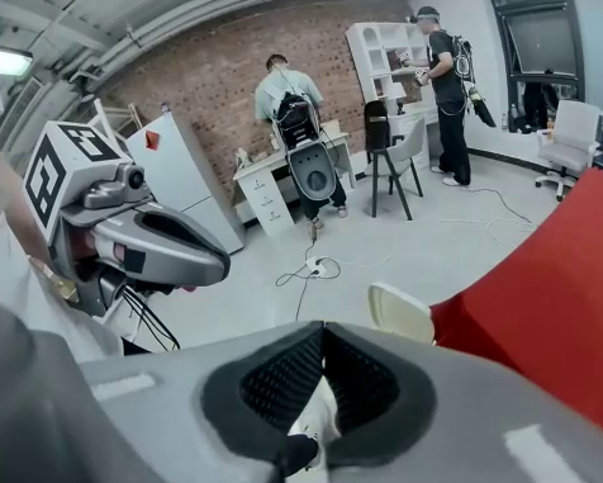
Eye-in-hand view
Is it pixel (288, 100) or the lid at (402, 313) that's farther from the camera? pixel (288, 100)
Give me the depth of pixel (208, 103). Use m. Round it. Number only. 1.8
which of pixel (202, 98) and pixel (217, 339) does the camera see from farther away pixel (202, 98)
How far away does pixel (436, 218) sit from the point where this was shot in m? Round it. Number only. 1.3
how far away is pixel (176, 74) from the camera in this shot
Use m. Round it. Number only. 1.5
Say whether pixel (370, 90) is located less than 3 m from the camera that shot this. yes
Taking depth into account, what's the distance between the lid at (402, 313) and pixel (208, 103) in m? Round it. Number only. 2.5
